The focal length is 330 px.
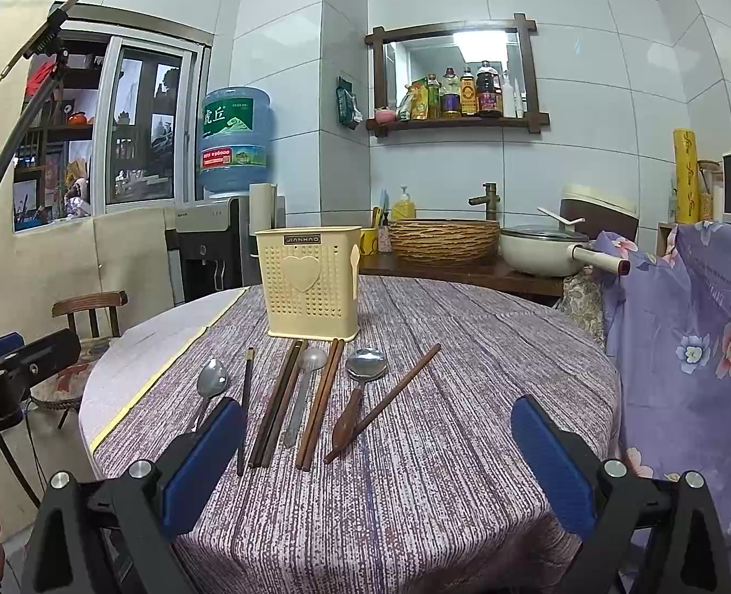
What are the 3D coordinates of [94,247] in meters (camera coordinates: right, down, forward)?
(-0.877, -0.165, 0.803)

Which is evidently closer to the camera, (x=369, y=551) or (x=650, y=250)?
(x=369, y=551)

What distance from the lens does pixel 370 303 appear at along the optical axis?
638mm

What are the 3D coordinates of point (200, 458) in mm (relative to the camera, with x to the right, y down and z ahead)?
(-45, 43, 74)

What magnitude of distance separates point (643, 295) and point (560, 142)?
0.748 m

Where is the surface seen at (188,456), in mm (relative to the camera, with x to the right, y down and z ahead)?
(-46, 41, 70)

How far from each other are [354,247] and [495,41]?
1.303 m

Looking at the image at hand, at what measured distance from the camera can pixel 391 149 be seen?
1362 millimetres

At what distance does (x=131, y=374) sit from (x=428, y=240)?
2.730 ft

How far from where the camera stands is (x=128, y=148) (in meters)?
0.932

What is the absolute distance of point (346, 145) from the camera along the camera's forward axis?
1.224m

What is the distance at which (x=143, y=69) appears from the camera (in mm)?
879

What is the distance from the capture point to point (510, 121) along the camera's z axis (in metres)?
1.050

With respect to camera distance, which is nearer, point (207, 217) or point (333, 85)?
point (207, 217)

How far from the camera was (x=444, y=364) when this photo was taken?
38.4 centimetres

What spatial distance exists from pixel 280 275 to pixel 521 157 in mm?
1133

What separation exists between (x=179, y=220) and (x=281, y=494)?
1.135 meters

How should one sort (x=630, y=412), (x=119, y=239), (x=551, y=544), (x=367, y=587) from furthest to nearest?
(x=119, y=239) > (x=630, y=412) > (x=551, y=544) > (x=367, y=587)

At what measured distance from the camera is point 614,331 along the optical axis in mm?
651

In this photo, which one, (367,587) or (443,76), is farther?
(443,76)

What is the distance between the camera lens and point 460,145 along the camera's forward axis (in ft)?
4.042

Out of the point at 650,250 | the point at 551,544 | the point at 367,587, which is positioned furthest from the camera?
the point at 650,250

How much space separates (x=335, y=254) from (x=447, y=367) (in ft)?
0.651
